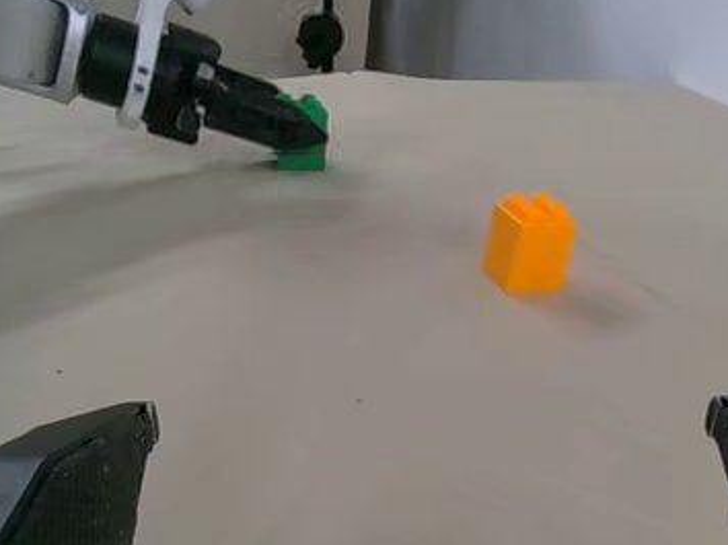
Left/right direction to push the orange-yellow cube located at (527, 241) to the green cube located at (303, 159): left.
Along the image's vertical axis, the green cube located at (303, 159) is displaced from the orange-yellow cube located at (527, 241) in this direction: up.
